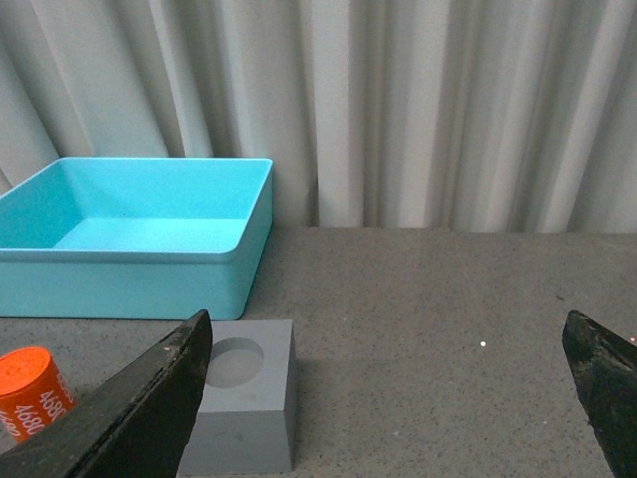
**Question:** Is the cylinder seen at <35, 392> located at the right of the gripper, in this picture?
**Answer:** Nope.

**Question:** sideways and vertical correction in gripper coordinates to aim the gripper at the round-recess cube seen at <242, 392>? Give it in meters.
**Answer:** Move the gripper 0.08 m to the left and 0.19 m down.

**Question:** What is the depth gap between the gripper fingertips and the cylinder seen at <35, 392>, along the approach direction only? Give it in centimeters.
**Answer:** About 13 cm.

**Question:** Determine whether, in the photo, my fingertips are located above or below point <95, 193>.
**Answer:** The fingertips appear below point <95, 193> in the photo.

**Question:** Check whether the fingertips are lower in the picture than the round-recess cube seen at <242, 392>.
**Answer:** Nope.

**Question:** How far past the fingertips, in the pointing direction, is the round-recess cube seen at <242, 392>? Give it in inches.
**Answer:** That'd be 5 in.

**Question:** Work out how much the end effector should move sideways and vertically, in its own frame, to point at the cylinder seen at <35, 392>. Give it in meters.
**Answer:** Aligning the claw with the cylinder seen at <35, 392> in the gripper's frame takes 0.23 m to the left and 0.19 m down.

